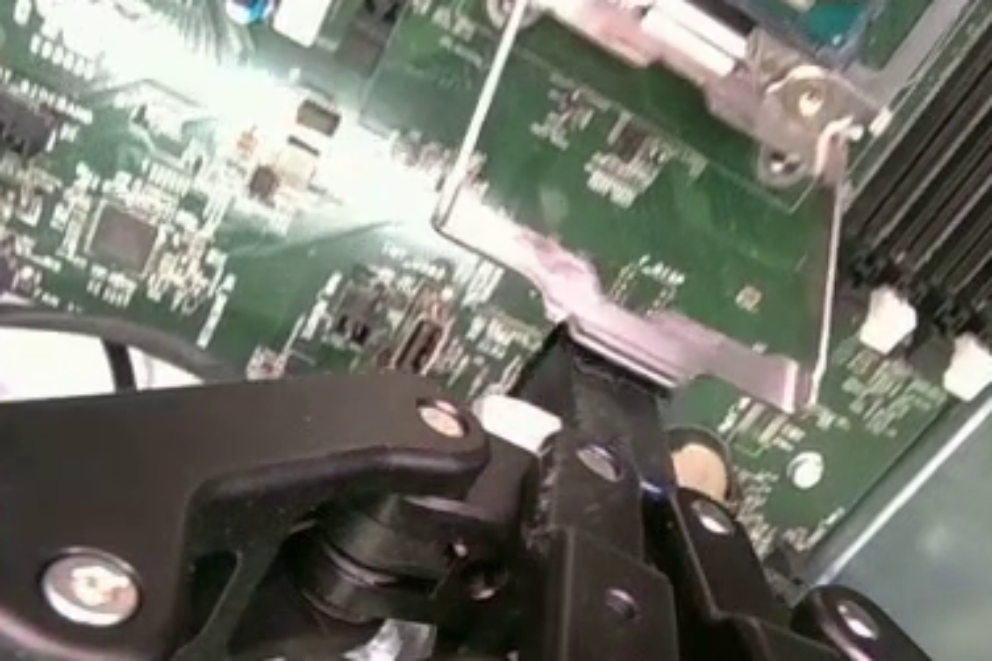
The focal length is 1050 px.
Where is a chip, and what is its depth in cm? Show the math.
Location: (119, 240)
Edge pixels: (92, 229), (150, 252)
Span in the image = √((150 - 92)² + (252 - 229)²) = 62 px
Actual span ≈ 1.2 cm
Depth = focal length · actual span / span in the image = 1050 · 1.2 / 62 = 20.3 cm
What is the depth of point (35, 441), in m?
0.08
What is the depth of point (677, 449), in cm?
21.7
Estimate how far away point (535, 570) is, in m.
0.10
